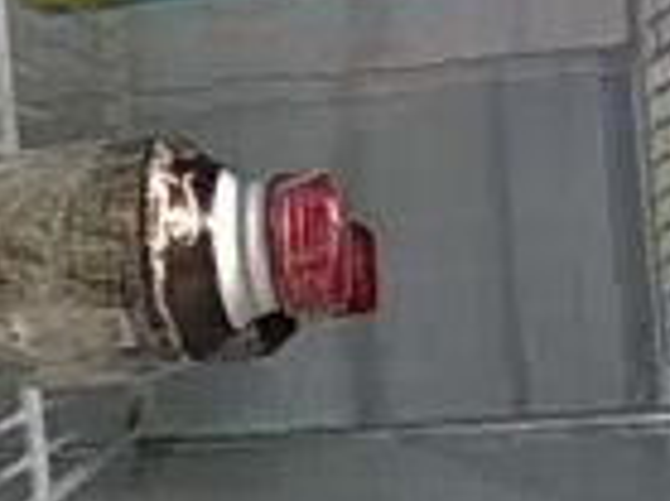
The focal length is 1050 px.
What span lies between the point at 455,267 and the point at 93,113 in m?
0.21

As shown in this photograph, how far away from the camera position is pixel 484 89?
555 mm

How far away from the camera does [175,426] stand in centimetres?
56.4

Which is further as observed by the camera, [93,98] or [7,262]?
[93,98]

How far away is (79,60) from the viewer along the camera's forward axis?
0.54 m

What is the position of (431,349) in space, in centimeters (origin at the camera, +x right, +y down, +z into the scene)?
(5.1, 5.3, 56.4)

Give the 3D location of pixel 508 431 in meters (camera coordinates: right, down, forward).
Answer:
(0.085, 0.089, 0.517)

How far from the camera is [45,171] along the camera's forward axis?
269 mm

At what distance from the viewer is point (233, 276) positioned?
0.27 m

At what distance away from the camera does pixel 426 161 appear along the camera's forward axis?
56.0 cm

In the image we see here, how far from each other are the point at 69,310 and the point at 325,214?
68mm

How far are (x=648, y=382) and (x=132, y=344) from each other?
0.36 metres

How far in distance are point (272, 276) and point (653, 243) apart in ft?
1.07

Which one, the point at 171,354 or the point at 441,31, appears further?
the point at 441,31

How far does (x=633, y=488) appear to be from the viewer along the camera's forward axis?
15.70 inches

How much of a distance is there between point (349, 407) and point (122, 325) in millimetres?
317

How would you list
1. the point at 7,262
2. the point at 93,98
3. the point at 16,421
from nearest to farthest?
1. the point at 7,262
2. the point at 16,421
3. the point at 93,98

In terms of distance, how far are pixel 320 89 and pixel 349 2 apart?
4.8 centimetres

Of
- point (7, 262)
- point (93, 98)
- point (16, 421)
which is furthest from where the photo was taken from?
point (93, 98)

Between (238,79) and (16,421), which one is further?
(238,79)

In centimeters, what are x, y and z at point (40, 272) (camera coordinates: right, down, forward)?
(-7.3, 0.5, 25.9)

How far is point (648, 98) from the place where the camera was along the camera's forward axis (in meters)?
0.53

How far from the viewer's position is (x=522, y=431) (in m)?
0.52
